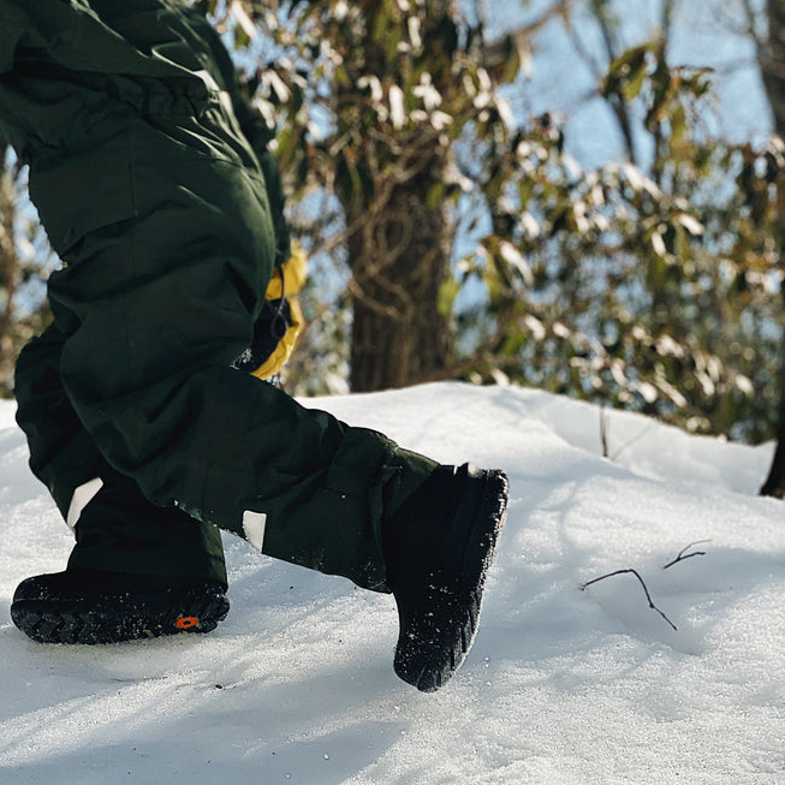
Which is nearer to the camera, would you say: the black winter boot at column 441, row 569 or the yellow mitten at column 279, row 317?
black winter boot
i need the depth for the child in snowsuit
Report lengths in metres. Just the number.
1.55
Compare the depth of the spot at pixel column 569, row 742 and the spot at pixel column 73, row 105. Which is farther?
spot at pixel column 73, row 105
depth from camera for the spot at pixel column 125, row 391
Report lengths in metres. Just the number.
1.53
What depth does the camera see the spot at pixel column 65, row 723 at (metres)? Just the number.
1.38
